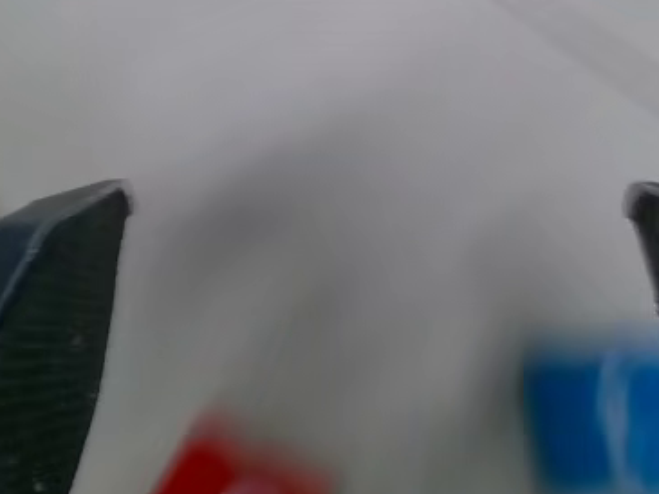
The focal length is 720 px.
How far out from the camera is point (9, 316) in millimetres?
64

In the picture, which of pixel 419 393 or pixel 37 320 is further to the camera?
pixel 419 393

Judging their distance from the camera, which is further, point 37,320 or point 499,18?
point 499,18

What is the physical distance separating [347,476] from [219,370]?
3.1 centimetres

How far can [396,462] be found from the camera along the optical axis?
0.452ft

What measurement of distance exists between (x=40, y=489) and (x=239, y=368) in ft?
0.235

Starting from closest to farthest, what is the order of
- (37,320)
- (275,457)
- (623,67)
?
(37,320) → (275,457) → (623,67)

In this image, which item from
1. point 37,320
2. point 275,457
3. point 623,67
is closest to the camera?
point 37,320

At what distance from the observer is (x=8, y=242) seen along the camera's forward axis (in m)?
0.072

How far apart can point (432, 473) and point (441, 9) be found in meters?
0.135

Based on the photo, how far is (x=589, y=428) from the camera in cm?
13.7

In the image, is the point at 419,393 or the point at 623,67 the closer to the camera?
the point at 419,393

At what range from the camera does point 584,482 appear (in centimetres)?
13.4

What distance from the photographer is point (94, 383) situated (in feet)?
0.281

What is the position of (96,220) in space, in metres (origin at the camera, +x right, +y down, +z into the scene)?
(-0.029, -0.003, 0.087)

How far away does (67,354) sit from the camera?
7.6 centimetres

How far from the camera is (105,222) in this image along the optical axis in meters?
0.091

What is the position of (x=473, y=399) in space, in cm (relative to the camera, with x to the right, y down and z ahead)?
(2.8, 3.0, 14.5)

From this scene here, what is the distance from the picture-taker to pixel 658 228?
0.330 ft

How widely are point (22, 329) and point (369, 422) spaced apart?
0.087 meters

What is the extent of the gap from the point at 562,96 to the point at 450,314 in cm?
7.7

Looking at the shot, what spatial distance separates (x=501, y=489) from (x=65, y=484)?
0.282 feet

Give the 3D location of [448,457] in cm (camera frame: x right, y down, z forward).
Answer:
(2.2, 3.9, 13.9)
